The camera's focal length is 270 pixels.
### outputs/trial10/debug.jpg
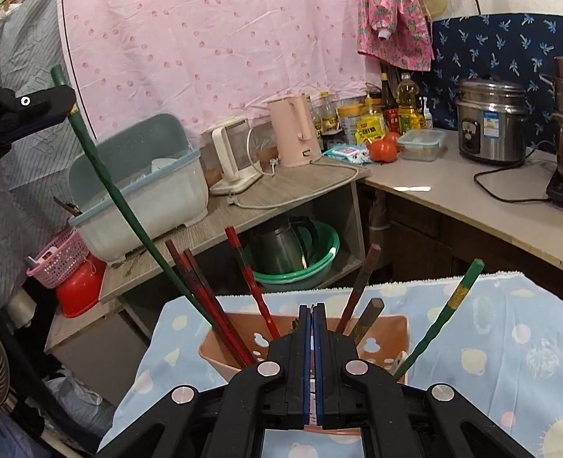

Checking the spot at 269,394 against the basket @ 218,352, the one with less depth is the spot at 269,394.
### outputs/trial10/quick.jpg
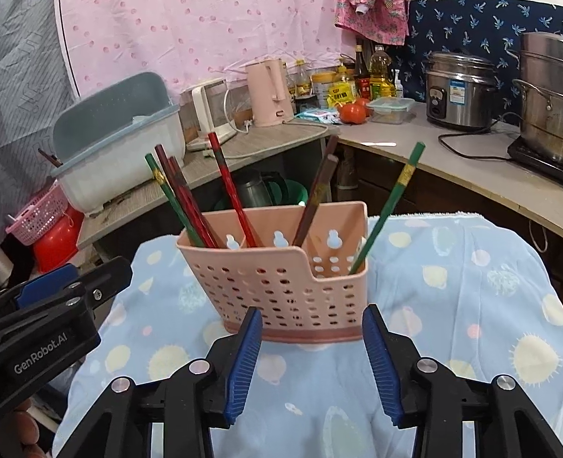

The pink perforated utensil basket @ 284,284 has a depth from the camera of 25cm.
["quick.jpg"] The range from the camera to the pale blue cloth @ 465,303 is 27cm.
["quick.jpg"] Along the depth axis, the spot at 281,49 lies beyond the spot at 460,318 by 70cm.
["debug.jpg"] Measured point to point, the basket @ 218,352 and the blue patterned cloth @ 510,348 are 35cm apart.
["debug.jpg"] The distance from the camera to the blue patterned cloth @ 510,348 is 23cm.
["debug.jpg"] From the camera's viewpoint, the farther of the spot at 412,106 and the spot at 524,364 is the spot at 412,106.
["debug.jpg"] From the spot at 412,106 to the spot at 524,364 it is 97cm.
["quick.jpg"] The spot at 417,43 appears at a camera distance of 91cm.
